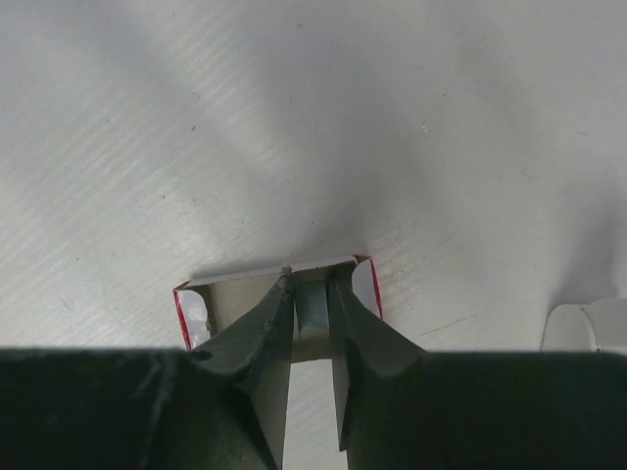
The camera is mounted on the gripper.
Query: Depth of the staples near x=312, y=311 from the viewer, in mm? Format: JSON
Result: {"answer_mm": 151}
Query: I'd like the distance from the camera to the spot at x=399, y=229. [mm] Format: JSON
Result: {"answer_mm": 145}
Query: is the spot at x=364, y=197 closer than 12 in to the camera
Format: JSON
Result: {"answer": true}
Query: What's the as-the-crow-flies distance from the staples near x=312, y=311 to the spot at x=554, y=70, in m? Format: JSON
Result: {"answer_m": 0.123}
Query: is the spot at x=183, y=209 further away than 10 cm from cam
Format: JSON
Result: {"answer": true}
